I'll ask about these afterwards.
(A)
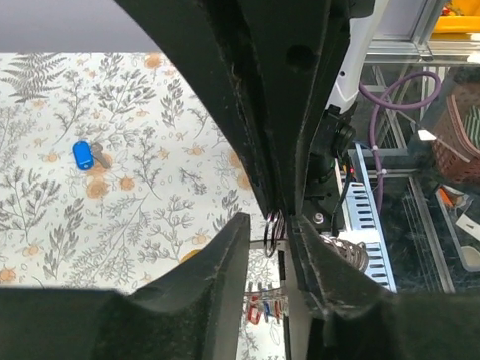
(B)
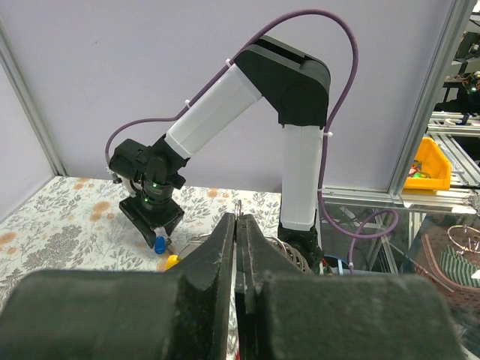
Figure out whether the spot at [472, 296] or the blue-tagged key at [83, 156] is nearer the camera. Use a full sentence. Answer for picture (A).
Of the blue-tagged key at [83, 156] and the spot at [472, 296], the shallower in depth is the spot at [472, 296].
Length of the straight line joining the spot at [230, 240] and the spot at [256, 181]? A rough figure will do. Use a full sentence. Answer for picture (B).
The vector from the spot at [230, 240] to the spot at [256, 181] has a length of 770 mm.
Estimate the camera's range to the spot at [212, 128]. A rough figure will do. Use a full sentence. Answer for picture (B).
The spot at [212, 128] has a depth from the camera of 431 mm.
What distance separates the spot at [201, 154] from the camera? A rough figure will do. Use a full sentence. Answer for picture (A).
The estimated depth of the spot at [201, 154] from the camera is 570 mm.
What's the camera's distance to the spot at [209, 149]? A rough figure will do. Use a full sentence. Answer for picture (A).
Along the camera's viewing axis, the spot at [209, 149] is 575 mm out.
